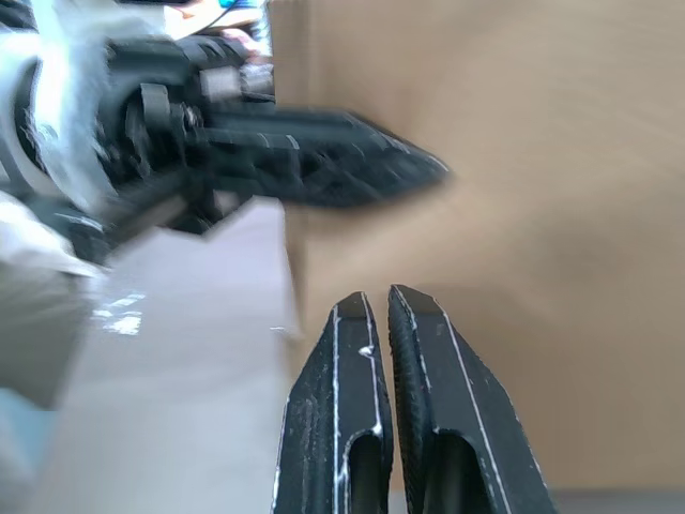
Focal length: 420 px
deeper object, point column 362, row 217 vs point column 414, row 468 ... point column 362, row 217
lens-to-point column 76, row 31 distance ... 12 centimeters
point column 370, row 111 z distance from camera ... 11 centimeters
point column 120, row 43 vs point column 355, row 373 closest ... point column 355, row 373
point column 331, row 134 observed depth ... 11 centimeters
